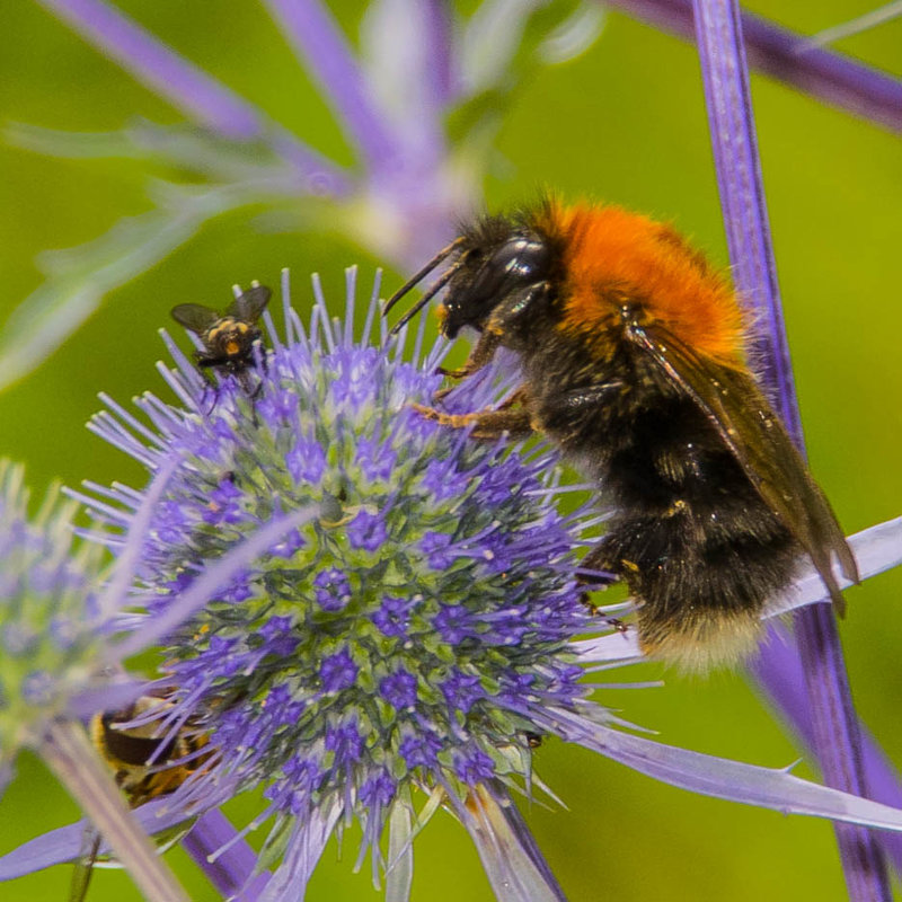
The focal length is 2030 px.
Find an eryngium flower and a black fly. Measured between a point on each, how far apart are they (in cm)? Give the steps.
Eryngium flower: pixel (355, 589), depth ≈ 6.4 cm
Black fly: pixel (227, 333), depth ≈ 6.7 cm
Offset in the image plane ≈ 0.9 cm
Depth offset = 6.7 − 6.4 = 0.3 cm
Total distance = √(offset in the image plane² + depth offset²) = √(0.9² + 0.3²) = 0.9 cm
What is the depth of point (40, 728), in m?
0.045
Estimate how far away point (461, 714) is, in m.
0.065
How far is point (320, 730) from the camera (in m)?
0.065
